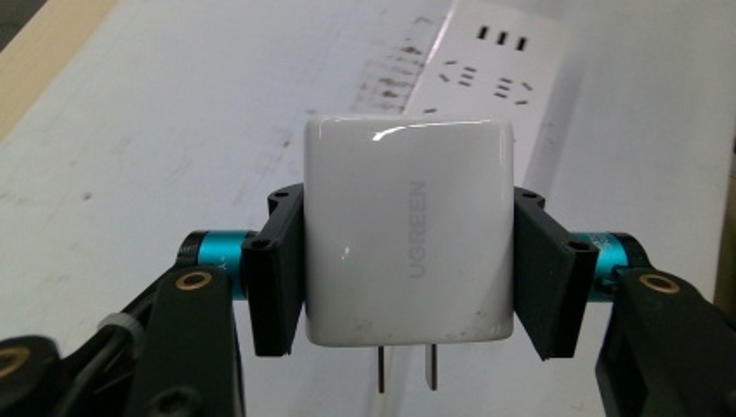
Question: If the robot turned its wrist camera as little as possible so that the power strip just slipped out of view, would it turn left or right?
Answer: Left.

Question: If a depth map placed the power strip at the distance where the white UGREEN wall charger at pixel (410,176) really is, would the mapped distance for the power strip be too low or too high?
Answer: Too low.

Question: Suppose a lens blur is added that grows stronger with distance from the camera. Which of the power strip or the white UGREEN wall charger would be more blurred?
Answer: The power strip.

